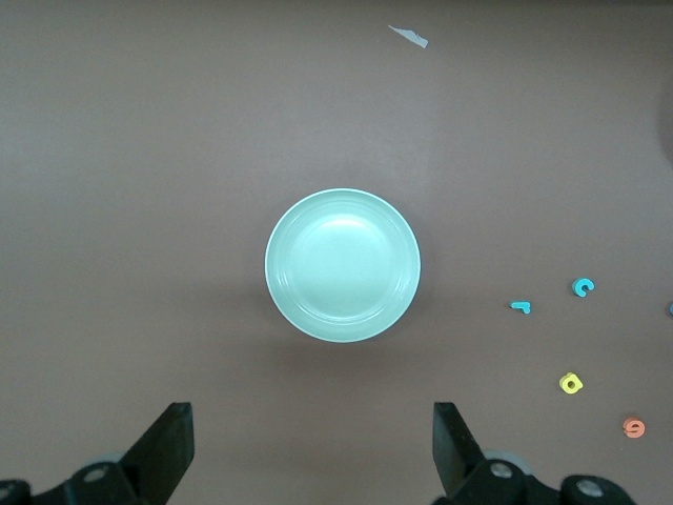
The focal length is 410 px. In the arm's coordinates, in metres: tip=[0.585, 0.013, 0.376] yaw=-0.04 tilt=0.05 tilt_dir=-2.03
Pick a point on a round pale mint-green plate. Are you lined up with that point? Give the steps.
Round pale mint-green plate: pixel (342, 265)
Spot straight below the gripper: (337, 266)
Offset right in the picture: about 0.006 m
Offset up in the picture: about 0.001 m
Picture right, in the arm's axes = (cos(yaw), sin(yaw)) = (cos(-0.04), sin(-0.04)) = (0.999, -0.040)
Picture up, in the arm's axes = (-sin(yaw), cos(yaw)) = (0.040, 0.999)
Move = offset right * picture right + offset up * picture up = 0.006 * (0.999, -0.040) + 0.001 * (0.040, 0.999) = (0.006, 0.001) m
Goal = tip + move = (0.585, 0.013) + (0.006, 0.001) = (0.591, 0.014) m
Length of the move = sqrt(0.006^2 + 0.001^2) = 0.006 m
Lined up (within 0.02 m)? 0.006 < 0.02, so yes
